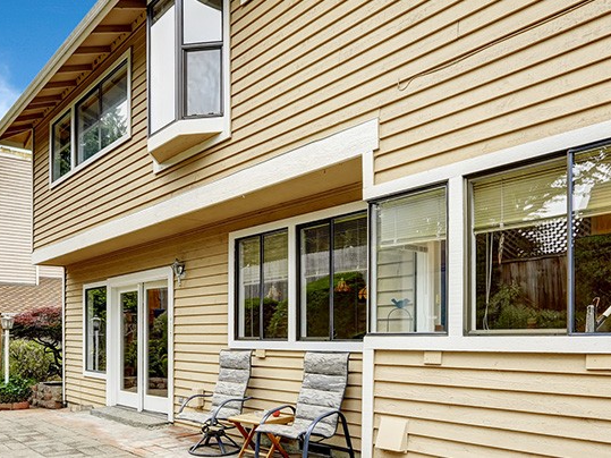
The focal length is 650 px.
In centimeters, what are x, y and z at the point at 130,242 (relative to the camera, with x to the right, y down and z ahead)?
(-242, 18, 904)

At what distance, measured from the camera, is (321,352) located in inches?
231

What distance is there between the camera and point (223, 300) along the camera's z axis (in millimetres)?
7553

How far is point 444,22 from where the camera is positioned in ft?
13.8

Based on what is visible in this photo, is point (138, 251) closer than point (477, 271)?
No

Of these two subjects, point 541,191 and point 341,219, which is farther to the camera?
point 341,219

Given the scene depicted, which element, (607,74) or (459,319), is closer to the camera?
(607,74)

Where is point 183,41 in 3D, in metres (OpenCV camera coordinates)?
(-1.25, -1.92, 6.66)

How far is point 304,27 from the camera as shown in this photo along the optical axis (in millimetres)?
5461

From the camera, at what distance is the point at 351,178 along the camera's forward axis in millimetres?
5555

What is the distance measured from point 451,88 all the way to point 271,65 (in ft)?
7.21

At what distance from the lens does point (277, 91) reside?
5728 millimetres

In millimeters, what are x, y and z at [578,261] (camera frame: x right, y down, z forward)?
(1466, 173, 3412)

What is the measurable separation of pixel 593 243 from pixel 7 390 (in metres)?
10.4

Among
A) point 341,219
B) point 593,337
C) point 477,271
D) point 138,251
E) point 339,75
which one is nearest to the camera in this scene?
point 593,337

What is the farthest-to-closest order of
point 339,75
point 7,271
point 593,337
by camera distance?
point 7,271
point 339,75
point 593,337

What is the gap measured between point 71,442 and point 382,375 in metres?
4.66

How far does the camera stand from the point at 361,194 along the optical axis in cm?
569

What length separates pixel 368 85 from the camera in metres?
4.77

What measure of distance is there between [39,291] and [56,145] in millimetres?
10581

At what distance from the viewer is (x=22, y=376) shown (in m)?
13.0

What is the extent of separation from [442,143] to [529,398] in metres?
1.66

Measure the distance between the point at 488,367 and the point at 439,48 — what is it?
6.80 ft
